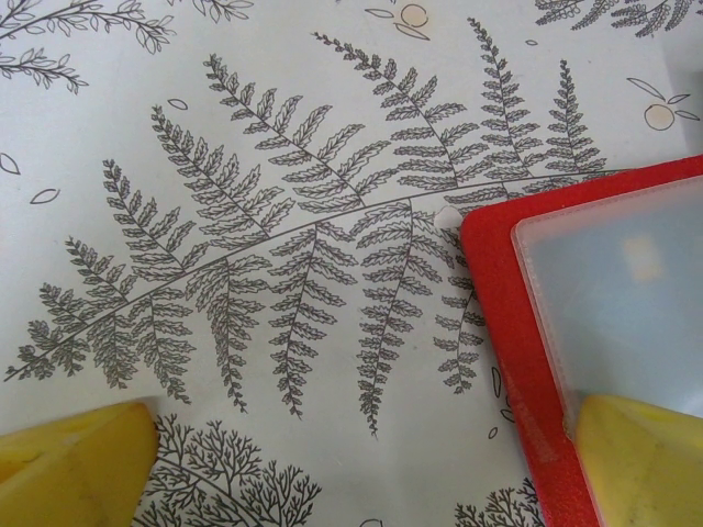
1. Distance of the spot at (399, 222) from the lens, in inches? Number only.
4
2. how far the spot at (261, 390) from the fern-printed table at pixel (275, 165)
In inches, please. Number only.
2
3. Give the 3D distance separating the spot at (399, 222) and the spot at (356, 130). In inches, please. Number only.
1
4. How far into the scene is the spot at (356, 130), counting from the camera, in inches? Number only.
4
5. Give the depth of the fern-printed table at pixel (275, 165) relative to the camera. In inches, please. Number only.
4
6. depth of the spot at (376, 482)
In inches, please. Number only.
4
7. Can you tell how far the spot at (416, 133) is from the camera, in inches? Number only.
4
